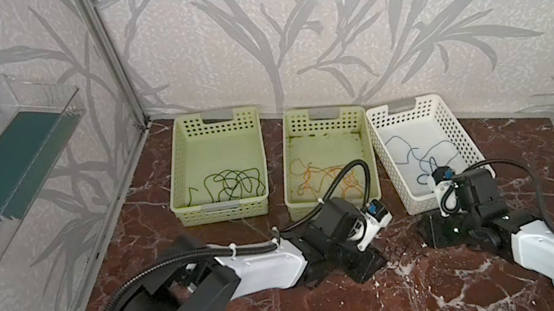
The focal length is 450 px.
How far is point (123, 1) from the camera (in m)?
1.00
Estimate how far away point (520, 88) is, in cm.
122.1
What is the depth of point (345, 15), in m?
1.04
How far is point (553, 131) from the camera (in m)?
1.23
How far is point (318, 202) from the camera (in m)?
0.75
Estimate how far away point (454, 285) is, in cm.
92.9
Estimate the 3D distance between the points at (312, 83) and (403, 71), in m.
0.24
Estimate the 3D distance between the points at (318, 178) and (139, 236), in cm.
43.1
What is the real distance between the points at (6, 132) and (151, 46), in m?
0.42
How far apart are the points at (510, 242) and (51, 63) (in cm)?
92.0
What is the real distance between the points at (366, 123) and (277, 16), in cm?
33.3
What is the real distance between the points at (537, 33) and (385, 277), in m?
0.69
